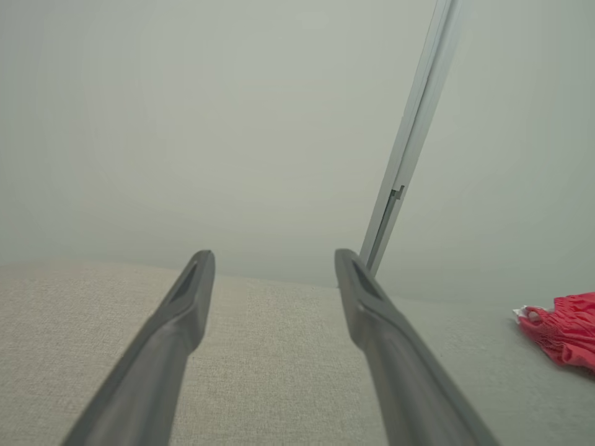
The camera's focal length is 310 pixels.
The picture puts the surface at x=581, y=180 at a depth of 78.4 centimetres.
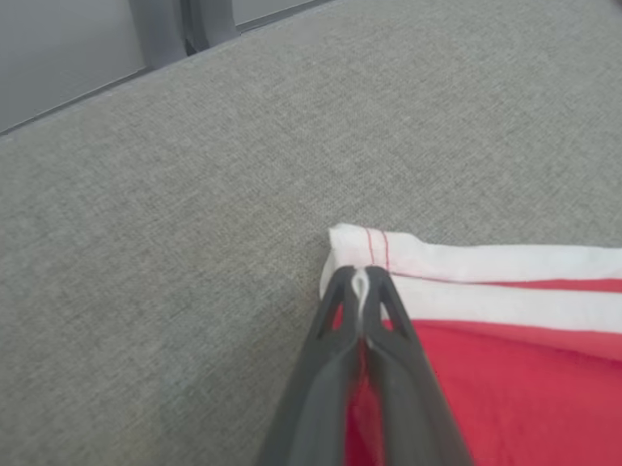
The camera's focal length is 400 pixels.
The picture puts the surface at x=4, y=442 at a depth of 10.3 centimetres.
